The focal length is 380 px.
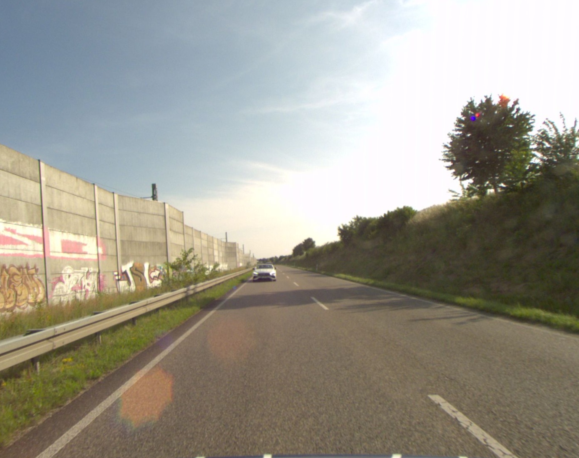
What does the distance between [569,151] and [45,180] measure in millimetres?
25331

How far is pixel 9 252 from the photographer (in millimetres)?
13992

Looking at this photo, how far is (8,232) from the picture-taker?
14.1m

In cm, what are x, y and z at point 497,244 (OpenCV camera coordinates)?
(1022, 88, 1958)

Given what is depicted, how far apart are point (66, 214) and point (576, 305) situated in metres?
20.5

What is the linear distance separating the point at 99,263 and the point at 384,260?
78.2 feet

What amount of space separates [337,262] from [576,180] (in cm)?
4111

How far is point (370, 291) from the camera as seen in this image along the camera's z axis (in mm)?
19060

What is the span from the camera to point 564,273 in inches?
530

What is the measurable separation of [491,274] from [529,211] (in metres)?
6.06

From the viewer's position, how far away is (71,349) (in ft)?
18.0

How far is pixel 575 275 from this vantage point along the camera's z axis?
12.9 metres

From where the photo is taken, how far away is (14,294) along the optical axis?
1394 cm

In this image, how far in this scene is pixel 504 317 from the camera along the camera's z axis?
965 cm

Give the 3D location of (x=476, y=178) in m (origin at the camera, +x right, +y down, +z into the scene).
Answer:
(12.24, -3.18, 26.50)

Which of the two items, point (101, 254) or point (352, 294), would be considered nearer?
point (352, 294)

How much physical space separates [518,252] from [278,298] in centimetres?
1083

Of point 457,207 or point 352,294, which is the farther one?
point 457,207

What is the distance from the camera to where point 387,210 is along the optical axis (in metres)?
46.3

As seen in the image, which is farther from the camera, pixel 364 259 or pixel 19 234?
pixel 364 259

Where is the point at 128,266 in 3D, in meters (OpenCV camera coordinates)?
(-10.71, 2.51, 24.46)

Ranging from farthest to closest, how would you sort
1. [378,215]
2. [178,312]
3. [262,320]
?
[378,215]
[178,312]
[262,320]

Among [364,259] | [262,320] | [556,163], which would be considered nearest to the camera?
[262,320]
